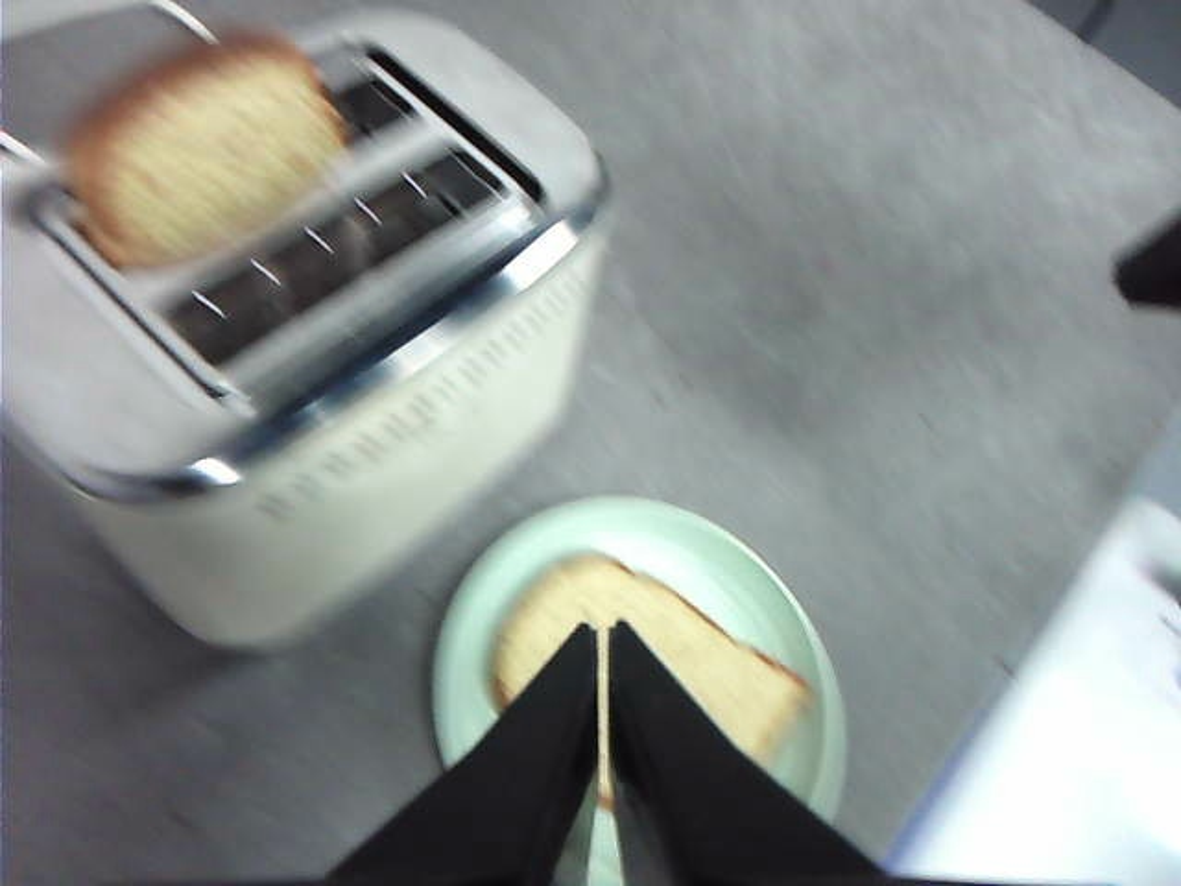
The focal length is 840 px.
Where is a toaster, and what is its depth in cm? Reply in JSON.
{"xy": [264, 416], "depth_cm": 28.3}
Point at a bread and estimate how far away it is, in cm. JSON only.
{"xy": [218, 133], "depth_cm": 30.9}
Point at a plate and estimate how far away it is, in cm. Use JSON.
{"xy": [667, 543], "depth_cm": 48.7}
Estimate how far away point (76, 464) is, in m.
0.267
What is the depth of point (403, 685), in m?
0.427
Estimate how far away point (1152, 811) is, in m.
0.459
